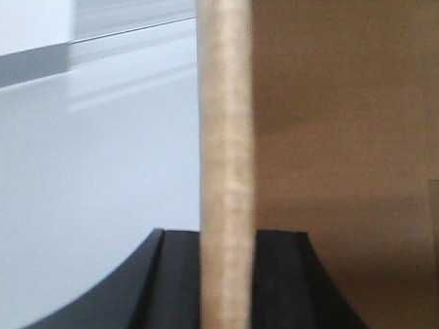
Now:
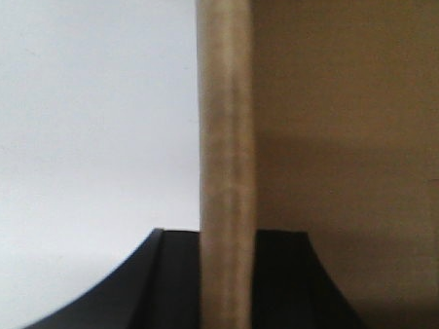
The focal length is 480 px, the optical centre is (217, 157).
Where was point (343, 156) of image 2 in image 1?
[340, 156]
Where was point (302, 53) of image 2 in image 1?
[300, 54]
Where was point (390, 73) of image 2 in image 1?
[388, 75]
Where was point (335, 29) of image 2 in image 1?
[333, 31]
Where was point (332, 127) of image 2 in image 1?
[330, 128]
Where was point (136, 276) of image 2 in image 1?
on the gripper
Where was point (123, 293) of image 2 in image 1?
on the gripper
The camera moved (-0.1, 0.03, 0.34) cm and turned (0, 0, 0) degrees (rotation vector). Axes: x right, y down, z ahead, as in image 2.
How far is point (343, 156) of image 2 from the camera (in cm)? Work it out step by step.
In image 1: (340, 156)
Lens distortion: small
With the camera's turn undone = (340, 156) rotated by (0, 0, 0) degrees = (340, 156)
Parallax in x = 340 − 343 = -3 px, too small to triangulate
Depth by eye ≈ 31.2 cm
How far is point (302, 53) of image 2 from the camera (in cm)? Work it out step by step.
In image 1: (300, 54)
Lens distortion: small
With the camera's turn undone = (300, 54) rotated by (0, 0, 0) degrees = (300, 54)
Parallax in x = 300 − 302 = -2 px, too small to triangulate
Depth by eye ≈ 32.2 cm
